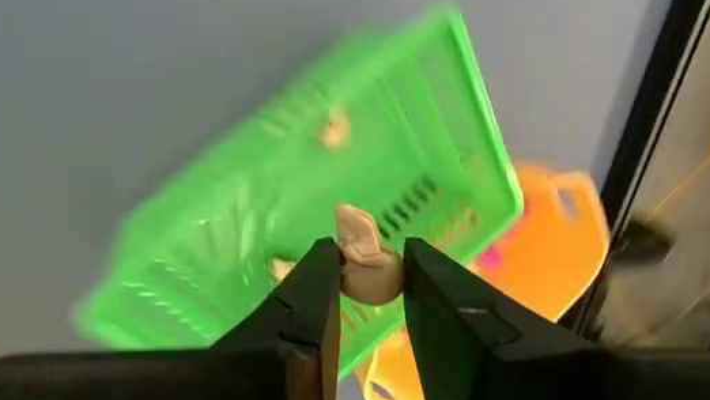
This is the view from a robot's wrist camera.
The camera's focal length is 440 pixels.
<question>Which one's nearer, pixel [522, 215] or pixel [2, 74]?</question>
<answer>pixel [2, 74]</answer>
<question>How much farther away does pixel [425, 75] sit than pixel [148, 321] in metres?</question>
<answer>0.029 m</answer>
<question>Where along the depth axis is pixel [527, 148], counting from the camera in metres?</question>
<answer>0.284 m</answer>
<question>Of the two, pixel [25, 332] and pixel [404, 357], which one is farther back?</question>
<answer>pixel [404, 357]</answer>
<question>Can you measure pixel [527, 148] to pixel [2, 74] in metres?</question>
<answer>0.266 m</answer>
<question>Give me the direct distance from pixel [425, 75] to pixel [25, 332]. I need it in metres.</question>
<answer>0.192 m</answer>
